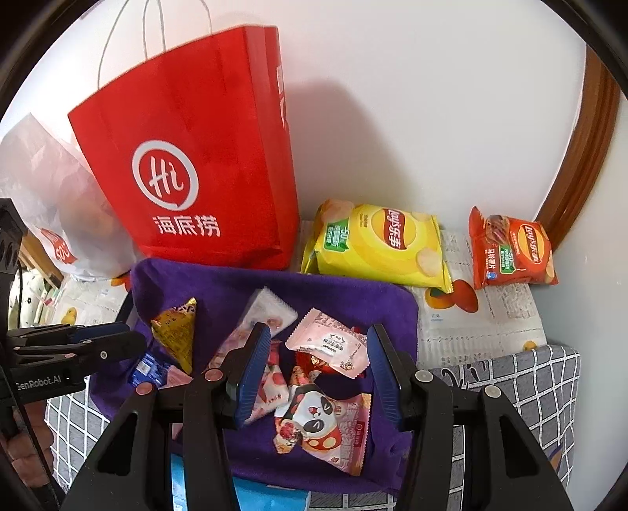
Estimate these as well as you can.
Query: depth from camera for pixel 447,240
Result: 34.7 centimetres or so.
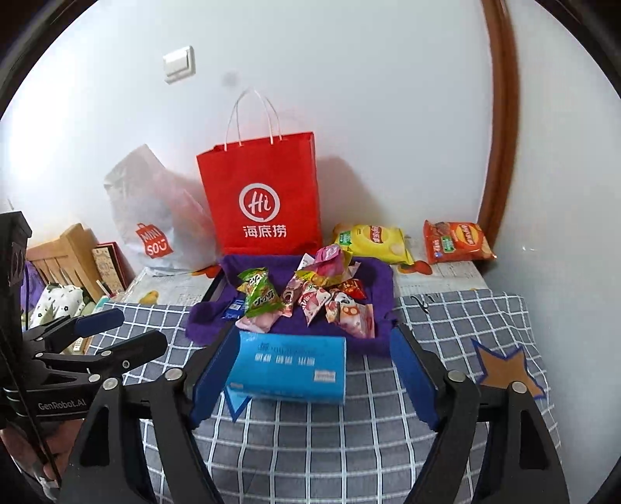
Query: depth from camera for pixel 257,196
Result: 44.4 centimetres or so.
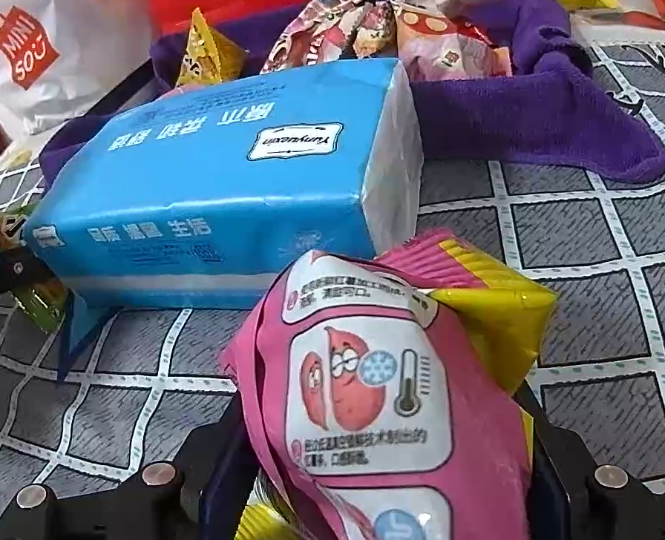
Query: depth from camera for pixel 574,184
Result: 16.6 centimetres or so.
